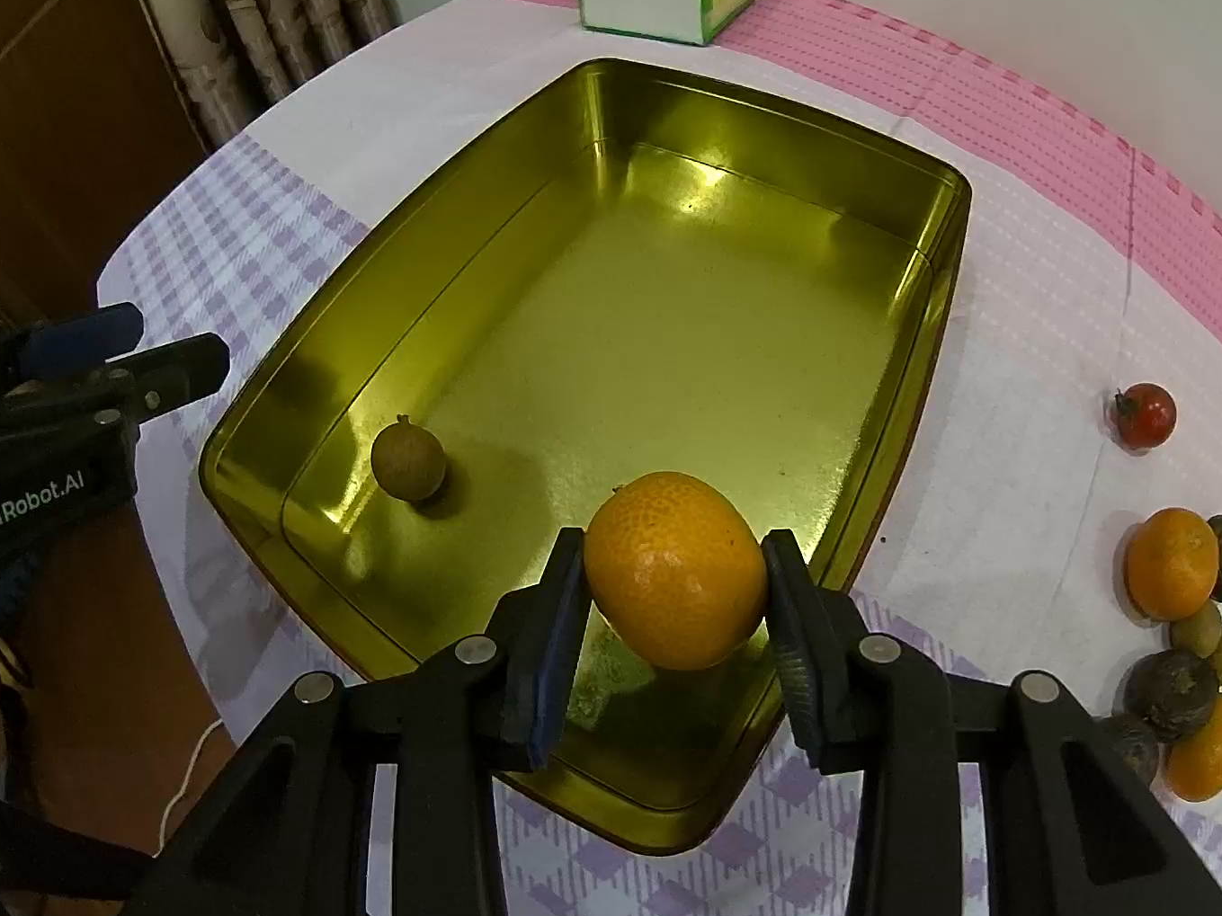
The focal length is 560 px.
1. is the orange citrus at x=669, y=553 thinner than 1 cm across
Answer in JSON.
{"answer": false}
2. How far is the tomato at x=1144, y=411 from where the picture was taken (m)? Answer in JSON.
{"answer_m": 0.162}
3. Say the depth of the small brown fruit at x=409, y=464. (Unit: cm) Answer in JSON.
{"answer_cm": 15.5}
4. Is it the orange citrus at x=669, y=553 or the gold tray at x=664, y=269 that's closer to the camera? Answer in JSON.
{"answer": "orange citrus"}
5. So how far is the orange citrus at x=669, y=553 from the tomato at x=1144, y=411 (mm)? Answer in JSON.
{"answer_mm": 199}
